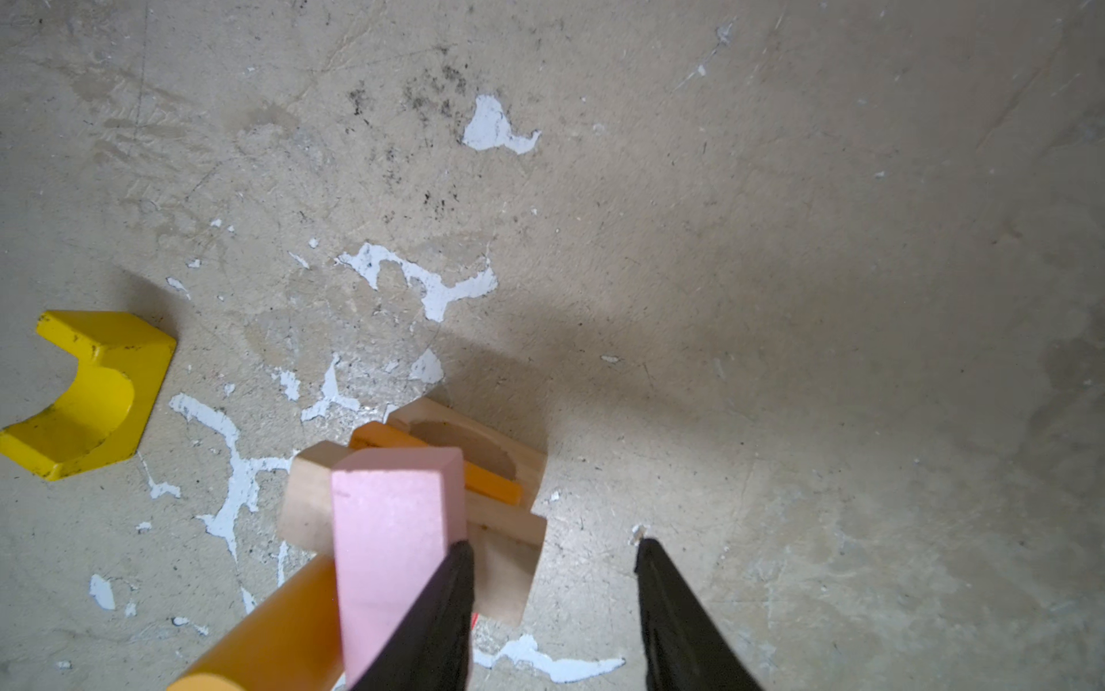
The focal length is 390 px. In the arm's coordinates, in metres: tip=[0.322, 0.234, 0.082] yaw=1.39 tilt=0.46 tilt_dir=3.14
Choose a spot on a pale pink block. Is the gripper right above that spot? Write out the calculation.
Pale pink block: pixel (397, 490)
Going straight down, the gripper lands at: (553, 531)
Error right in the image ≈ -0.035 m
Error up in the image ≈ 0.018 m
Image right, in the arm's axes = (cos(yaw), sin(yaw)) = (cos(1.39), sin(1.39)) = (0.180, 0.984)
Image up, in the arm's axes = (-sin(yaw), cos(yaw)) = (-0.984, 0.180)
Move = error right × image right + error up × image up = -0.035 × (0.180, 0.984) + 0.018 × (-0.984, 0.180) = (-0.024, -0.031) m
New position = tip + move = (0.322, 0.234) + (-0.024, -0.031) = (0.298, 0.203) m
Distance to move = √((-0.024)² + (-0.031)²) = 0.039 m
Lined up (within 0.02 m)? 0.039 ≥ 0.02, so no
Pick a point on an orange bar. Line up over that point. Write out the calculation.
Orange bar: pixel (485, 483)
Going straight down, the gripper lands at: (553, 531)
Error right in the image ≈ -0.022 m
Error up in the image ≈ 0.009 m
Image right, in the arm's axes = (cos(yaw), sin(yaw)) = (cos(1.39), sin(1.39)) = (0.180, 0.984)
Image up, in the arm's axes = (-sin(yaw), cos(yaw)) = (-0.984, 0.180)
Move = error right × image right + error up × image up = -0.022 × (0.180, 0.984) + 0.009 × (-0.984, 0.180) = (-0.013, -0.020) m
New position = tip + move = (0.322, 0.234) + (-0.013, -0.020) = (0.309, 0.214) m
Distance to move = √((-0.013)² + (-0.020)²) = 0.024 m
Lined up before moving (within 0.02 m)? 0.024 ≥ 0.02, so no
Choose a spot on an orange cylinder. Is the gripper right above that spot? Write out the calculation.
Orange cylinder: pixel (281, 649)
Going straight down, the gripper lands at: (553, 531)
Error right in the image ≈ -0.060 m
Error up in the image ≈ -0.014 m
Image right, in the arm's axes = (cos(yaw), sin(yaw)) = (cos(1.39), sin(1.39)) = (0.180, 0.984)
Image up, in the arm's axes = (-sin(yaw), cos(yaw)) = (-0.984, 0.180)
Move = error right × image right + error up × image up = -0.060 × (0.180, 0.984) + (-0.014) × (-0.984, 0.180) = (0.003, -0.062) m
New position = tip + move = (0.322, 0.234) + (0.003, -0.062) = (0.325, 0.172) m
Distance to move = √(0.003² + (-0.062)²) = 0.062 m
Lined up (within 0.02 m)? 0.062 ≥ 0.02, so no
